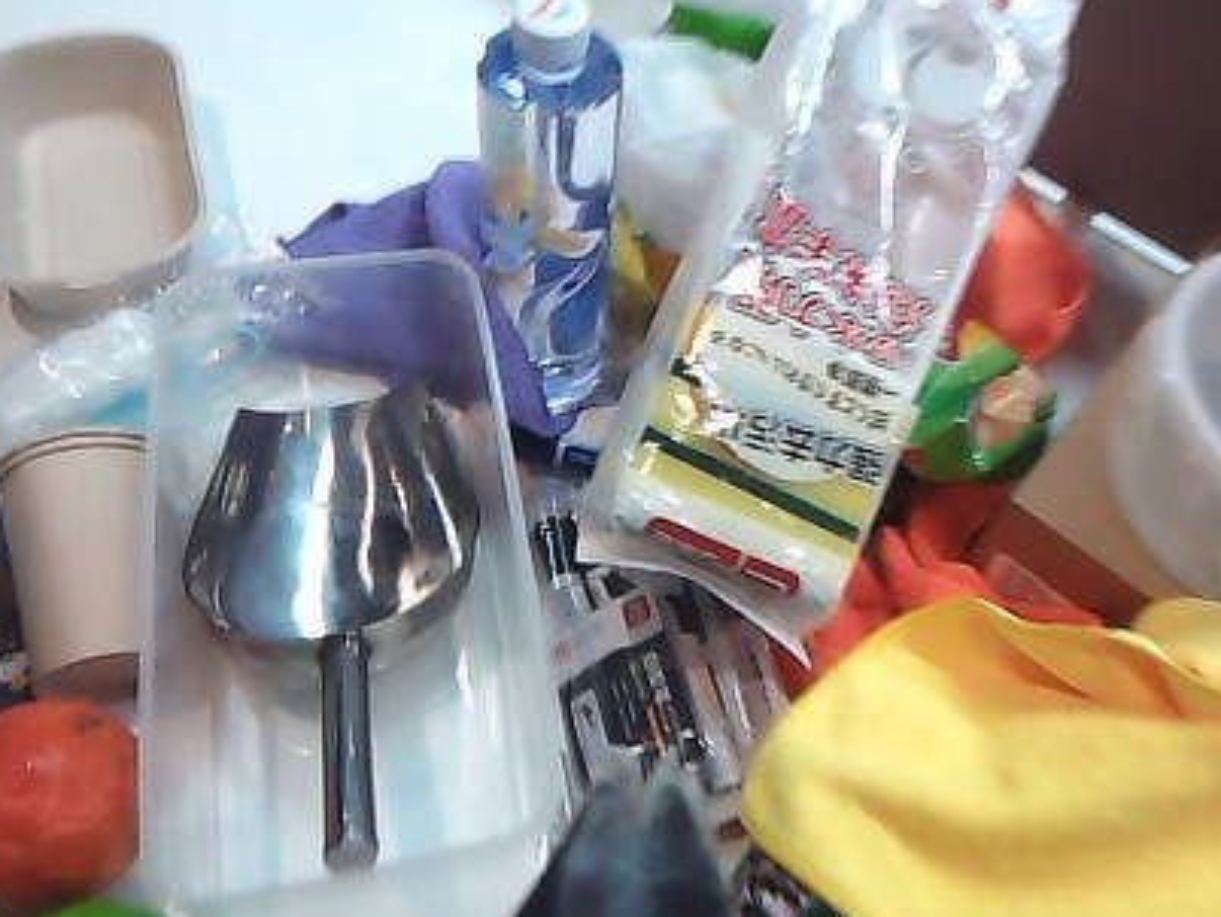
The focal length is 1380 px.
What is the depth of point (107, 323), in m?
0.67
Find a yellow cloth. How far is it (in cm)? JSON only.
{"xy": [1061, 815], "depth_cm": 51.1}
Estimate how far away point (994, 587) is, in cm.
62.5
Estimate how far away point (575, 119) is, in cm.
57.8
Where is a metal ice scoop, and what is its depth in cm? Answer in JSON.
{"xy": [332, 535], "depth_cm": 60.5}
